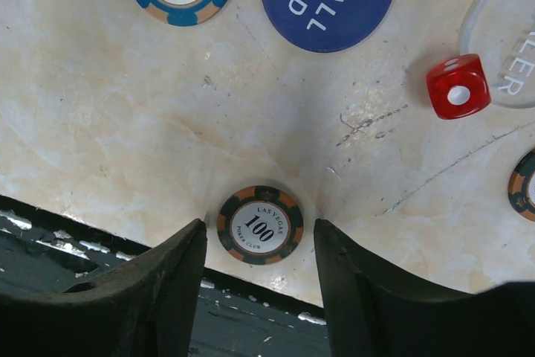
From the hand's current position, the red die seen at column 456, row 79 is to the right.
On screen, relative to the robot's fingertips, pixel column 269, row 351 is lower.
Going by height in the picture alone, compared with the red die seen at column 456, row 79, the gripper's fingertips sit lower.
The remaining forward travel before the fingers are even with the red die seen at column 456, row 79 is 1.5 cm.
